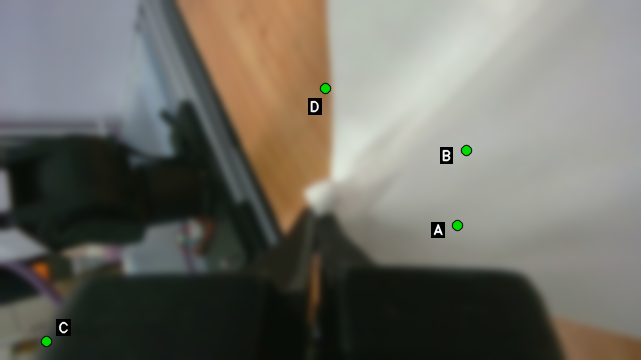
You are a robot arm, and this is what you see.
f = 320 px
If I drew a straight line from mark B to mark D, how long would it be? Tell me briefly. The 3D distance between mark B and mark D comes to 10.0 centimetres.
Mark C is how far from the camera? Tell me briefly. The camera is separated from mark C by 3.0 centimetres.
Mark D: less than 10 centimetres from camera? no
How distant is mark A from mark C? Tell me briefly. The actual distance between mark C and mark A is close to 15.0 centimetres.
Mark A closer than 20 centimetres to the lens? yes
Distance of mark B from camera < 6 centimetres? no
